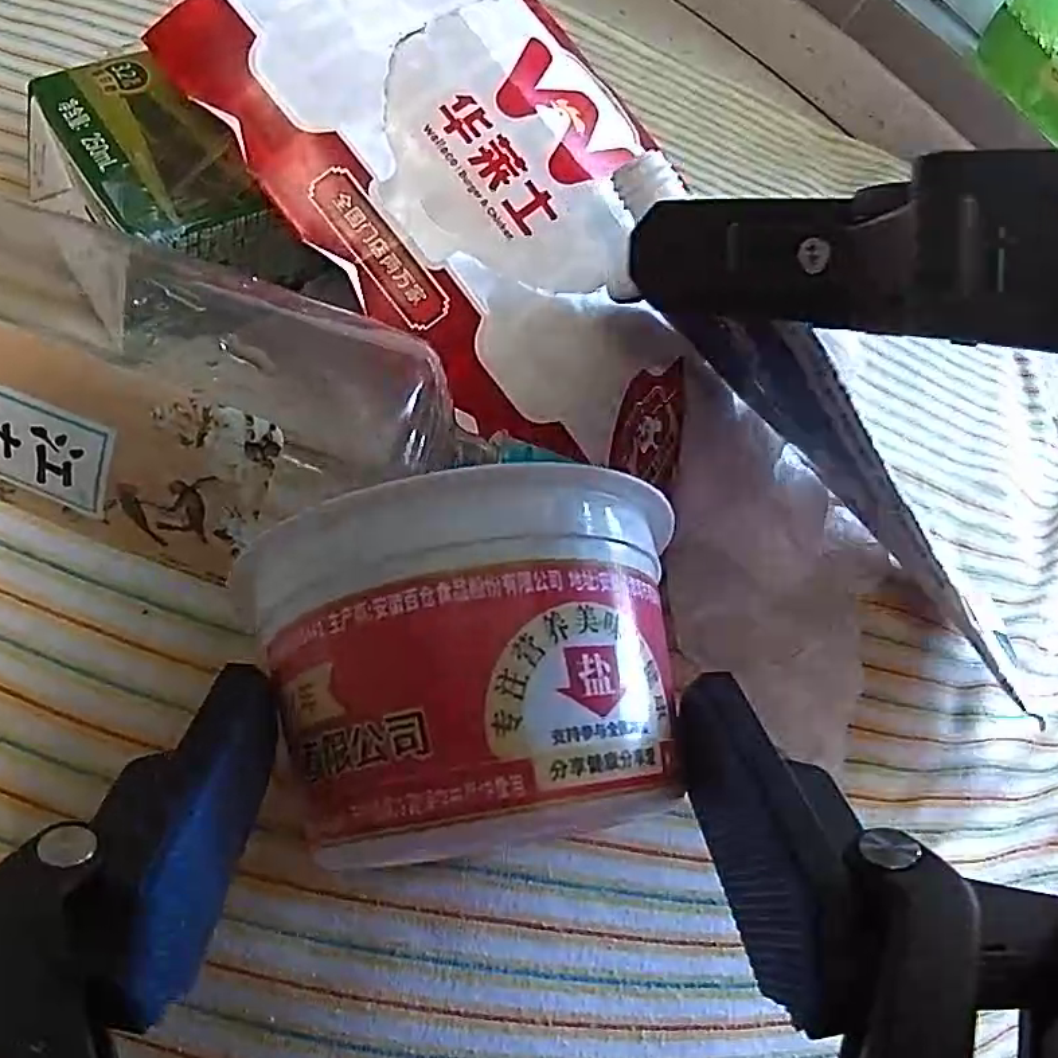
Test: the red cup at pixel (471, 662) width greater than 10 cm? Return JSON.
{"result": false}
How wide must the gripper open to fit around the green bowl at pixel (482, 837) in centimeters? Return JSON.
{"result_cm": null}
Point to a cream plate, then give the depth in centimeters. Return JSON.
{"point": null, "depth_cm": null}
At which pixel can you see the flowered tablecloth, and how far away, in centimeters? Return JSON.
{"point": null, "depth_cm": null}
